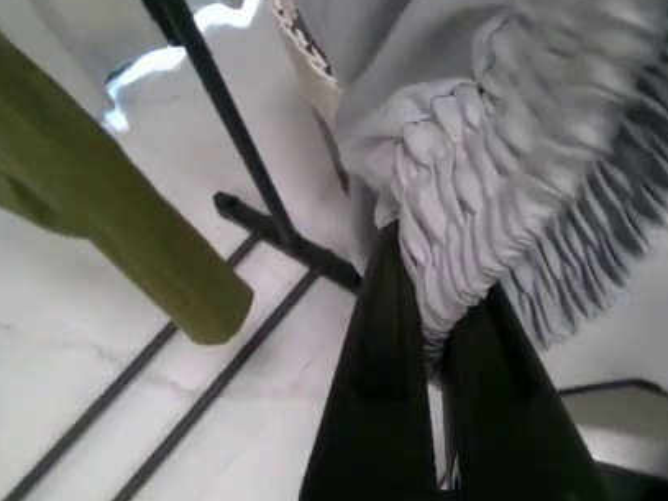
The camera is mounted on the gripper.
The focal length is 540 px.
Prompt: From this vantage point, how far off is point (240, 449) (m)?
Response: Estimated at 0.784 m.

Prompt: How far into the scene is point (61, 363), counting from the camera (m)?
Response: 0.936 m from the camera.

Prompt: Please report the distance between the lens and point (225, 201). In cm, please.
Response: Its depth is about 101.6 cm.

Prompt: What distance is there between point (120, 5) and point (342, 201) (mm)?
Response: Just about 719 mm.

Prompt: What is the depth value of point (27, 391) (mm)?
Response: 921 mm or so.

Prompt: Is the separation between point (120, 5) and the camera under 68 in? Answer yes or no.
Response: Yes.

